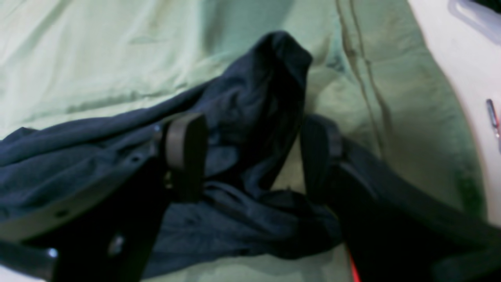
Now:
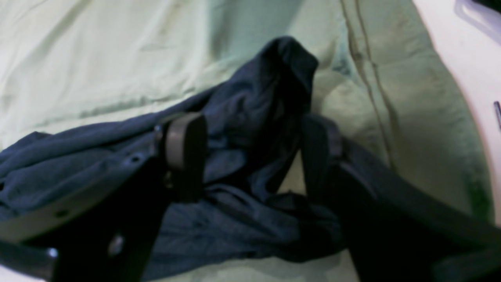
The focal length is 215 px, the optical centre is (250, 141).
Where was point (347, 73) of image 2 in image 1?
[341, 69]
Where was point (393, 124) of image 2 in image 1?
[385, 121]
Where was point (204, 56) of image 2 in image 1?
[196, 51]
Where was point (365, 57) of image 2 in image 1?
[358, 54]
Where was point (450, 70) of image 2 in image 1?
[442, 67]
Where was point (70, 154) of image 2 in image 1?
[56, 150]
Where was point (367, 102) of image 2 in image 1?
[360, 99]
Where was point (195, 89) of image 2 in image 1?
[188, 84]
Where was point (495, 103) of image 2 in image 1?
[488, 101]
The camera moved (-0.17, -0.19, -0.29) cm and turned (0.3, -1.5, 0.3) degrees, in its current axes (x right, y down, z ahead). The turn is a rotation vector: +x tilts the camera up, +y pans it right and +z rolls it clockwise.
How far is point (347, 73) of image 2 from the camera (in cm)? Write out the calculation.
Match in image 1: (341, 69)
Lens distortion: small
Corrected for the turn = (341, 69) rotated by (-0.3, 1.5, -0.3) degrees = (347, 69)
Shift in y = 69 − 73 = -4 px, too small to triangulate
Estimated depth ≈ 17.7 cm
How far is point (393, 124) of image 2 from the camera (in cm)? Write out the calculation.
Match in image 1: (385, 121)
Lens distortion: small
Corrected for the turn = (385, 121) rotated by (-0.3, 1.5, -0.3) degrees = (393, 121)
Shift in y = 121 − 124 = -3 px, too small to triangulate
Estimated depth ≈ 15.7 cm
